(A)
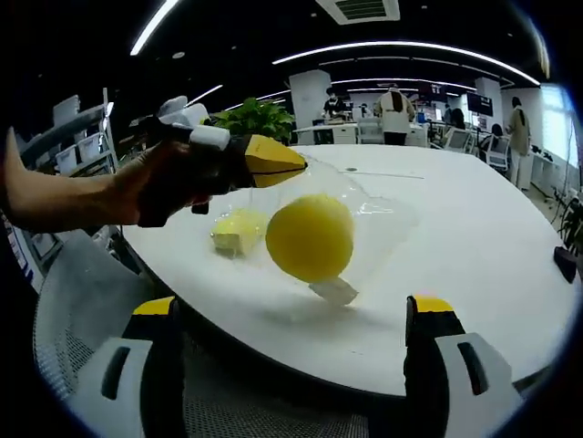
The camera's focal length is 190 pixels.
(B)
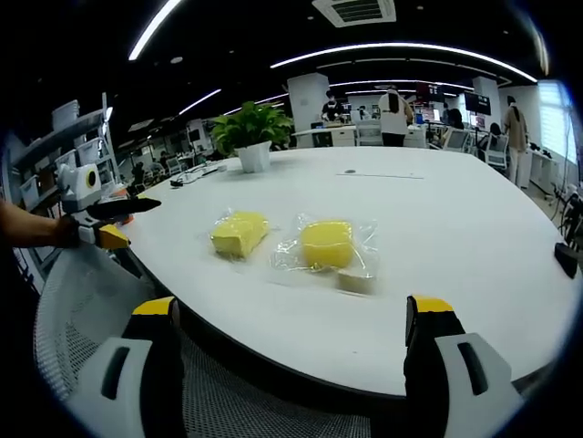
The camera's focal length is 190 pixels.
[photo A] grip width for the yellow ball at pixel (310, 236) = 7.3 centimeters
